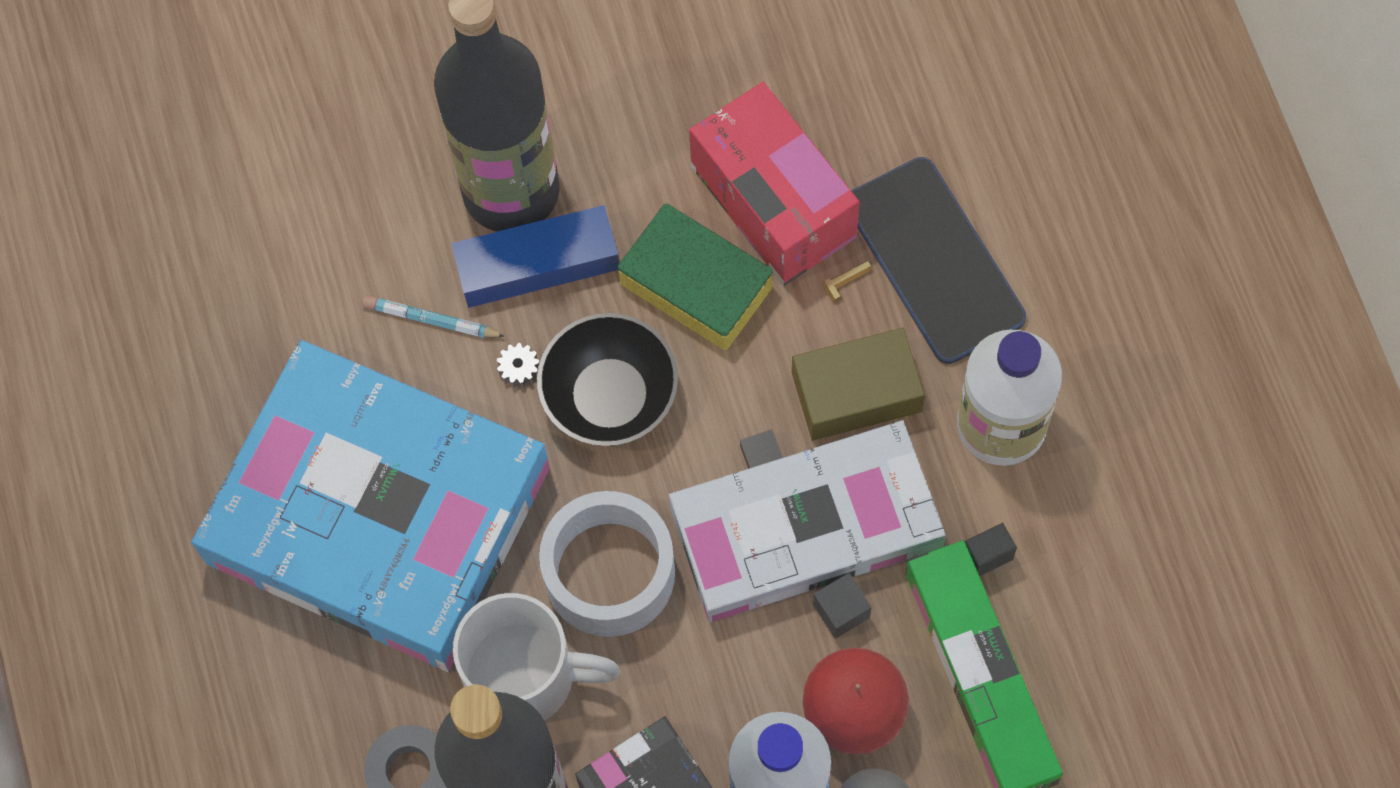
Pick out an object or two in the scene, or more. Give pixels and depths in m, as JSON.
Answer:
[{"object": "box", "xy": [806, 521], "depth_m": 1.969}, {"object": "hex key", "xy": [844, 279], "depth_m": 2.060}]

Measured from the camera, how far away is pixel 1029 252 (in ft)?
6.80

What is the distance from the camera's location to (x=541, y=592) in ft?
6.53

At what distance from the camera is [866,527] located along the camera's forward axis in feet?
6.45

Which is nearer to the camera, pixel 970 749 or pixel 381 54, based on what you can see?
pixel 970 749

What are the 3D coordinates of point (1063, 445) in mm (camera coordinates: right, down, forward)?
(270, 38, 2020)

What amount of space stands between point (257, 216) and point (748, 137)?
1.268 feet

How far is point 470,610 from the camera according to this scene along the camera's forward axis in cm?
190.6

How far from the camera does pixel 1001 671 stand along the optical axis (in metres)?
1.92

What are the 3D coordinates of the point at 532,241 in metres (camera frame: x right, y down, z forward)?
(-0.126, -0.115, 2.051)

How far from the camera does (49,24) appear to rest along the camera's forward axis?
7.076 feet

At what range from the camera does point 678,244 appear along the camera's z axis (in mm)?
2043

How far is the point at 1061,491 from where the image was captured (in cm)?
200.8

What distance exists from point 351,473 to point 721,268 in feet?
1.04

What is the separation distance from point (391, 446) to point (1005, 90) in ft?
1.83

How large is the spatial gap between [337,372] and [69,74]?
363 mm

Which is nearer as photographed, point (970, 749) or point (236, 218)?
point (970, 749)

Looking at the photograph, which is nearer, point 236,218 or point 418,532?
point 418,532
